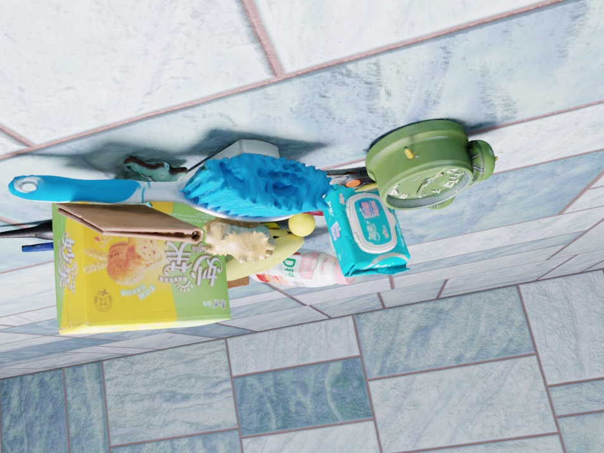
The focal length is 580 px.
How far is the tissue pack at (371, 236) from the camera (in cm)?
78.0
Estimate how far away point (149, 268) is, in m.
0.670
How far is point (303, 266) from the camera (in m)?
0.955
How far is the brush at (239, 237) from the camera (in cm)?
72.1
